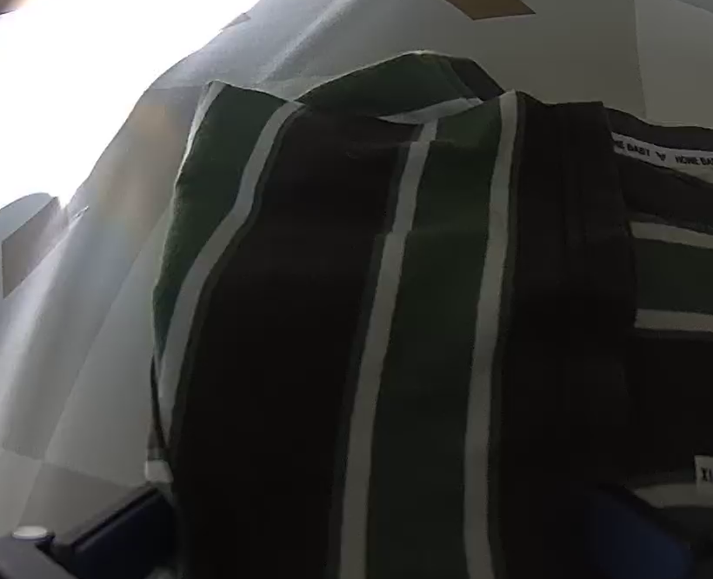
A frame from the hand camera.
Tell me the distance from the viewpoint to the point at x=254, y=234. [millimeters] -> 185 mm
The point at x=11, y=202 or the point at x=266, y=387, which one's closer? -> the point at x=266, y=387
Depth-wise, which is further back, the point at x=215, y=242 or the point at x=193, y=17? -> the point at x=193, y=17
